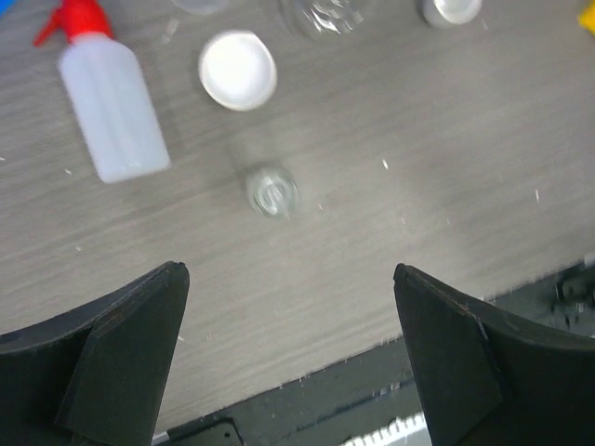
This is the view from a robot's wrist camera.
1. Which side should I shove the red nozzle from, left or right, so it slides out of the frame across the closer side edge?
right
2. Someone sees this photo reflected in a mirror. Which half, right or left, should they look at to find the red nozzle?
right
